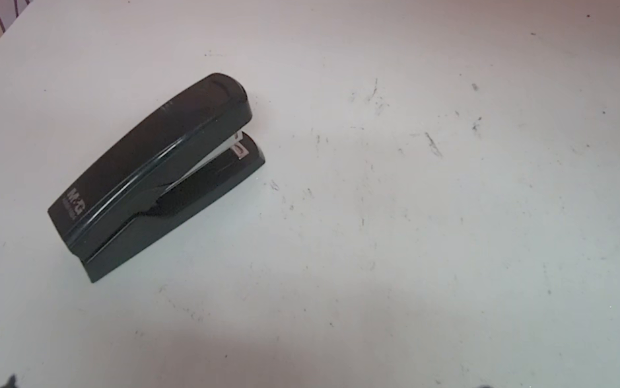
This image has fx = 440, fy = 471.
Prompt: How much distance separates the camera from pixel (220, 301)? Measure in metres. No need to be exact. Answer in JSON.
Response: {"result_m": 0.19}

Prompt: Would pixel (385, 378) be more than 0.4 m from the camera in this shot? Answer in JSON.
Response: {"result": false}

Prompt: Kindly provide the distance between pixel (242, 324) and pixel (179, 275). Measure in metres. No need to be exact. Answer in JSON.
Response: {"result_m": 0.04}

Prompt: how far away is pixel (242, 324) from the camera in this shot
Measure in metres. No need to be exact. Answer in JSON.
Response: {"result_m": 0.18}

